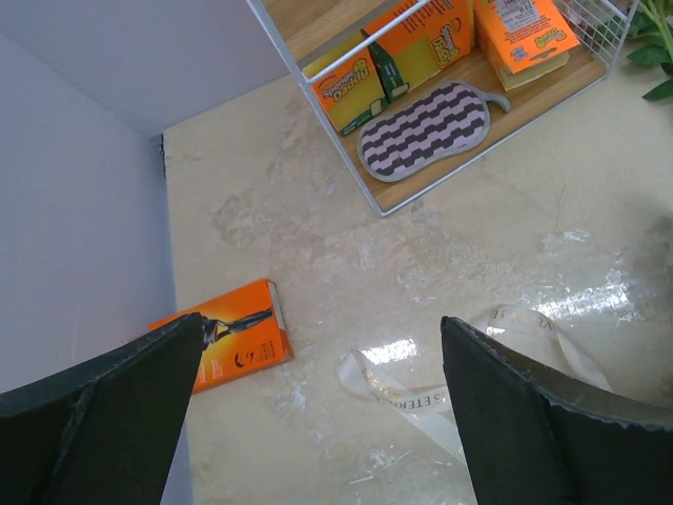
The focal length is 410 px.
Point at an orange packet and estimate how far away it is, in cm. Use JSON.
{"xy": [246, 341], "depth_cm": 47.9}
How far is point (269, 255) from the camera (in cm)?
52.8
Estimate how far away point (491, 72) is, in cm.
48.4
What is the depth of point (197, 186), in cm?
59.8
